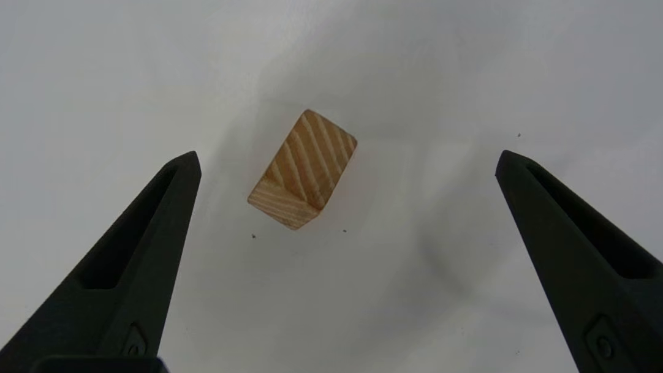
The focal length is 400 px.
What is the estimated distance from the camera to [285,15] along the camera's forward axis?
142 mm

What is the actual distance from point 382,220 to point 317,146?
4.4 centimetres

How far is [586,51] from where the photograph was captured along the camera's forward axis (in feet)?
0.470

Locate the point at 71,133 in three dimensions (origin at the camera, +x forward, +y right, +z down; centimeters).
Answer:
(16.0, -10.7, -2.2)

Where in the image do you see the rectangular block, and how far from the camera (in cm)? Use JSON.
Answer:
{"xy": [302, 169], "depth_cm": 14.5}

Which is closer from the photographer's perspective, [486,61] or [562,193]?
[562,193]

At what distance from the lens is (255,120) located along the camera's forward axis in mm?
156

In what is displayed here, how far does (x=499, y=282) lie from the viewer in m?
0.177

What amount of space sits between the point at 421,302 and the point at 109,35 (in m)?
0.171

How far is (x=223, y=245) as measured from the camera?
176 millimetres

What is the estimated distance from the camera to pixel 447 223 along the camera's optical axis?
16.8 centimetres

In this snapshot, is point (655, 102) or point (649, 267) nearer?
point (649, 267)

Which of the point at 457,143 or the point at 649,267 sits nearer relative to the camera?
the point at 649,267

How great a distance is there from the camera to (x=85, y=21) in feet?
0.476

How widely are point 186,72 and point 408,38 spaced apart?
0.278 ft

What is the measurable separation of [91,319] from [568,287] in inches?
3.79

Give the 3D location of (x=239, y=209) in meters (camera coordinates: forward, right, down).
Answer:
(0.170, -0.040, 0.010)

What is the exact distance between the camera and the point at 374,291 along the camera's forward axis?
0.181 meters
